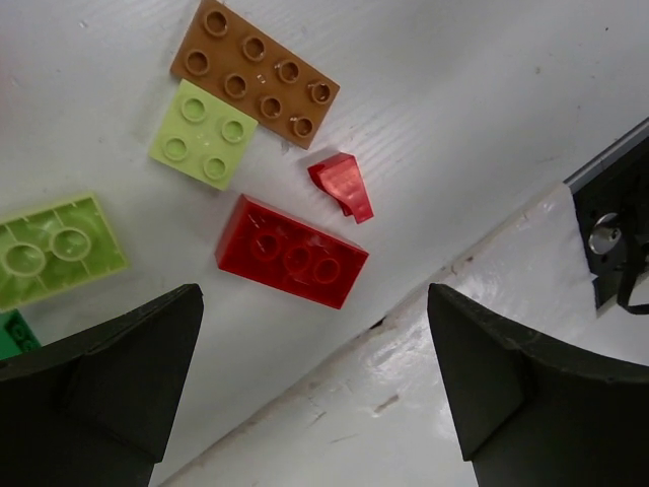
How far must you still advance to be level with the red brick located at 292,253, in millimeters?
30
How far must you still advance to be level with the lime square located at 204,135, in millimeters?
48
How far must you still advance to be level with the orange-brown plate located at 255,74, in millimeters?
73
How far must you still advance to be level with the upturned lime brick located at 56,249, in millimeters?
10
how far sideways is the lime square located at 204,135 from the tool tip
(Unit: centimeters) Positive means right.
-4.1
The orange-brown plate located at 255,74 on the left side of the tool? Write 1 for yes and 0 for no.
1
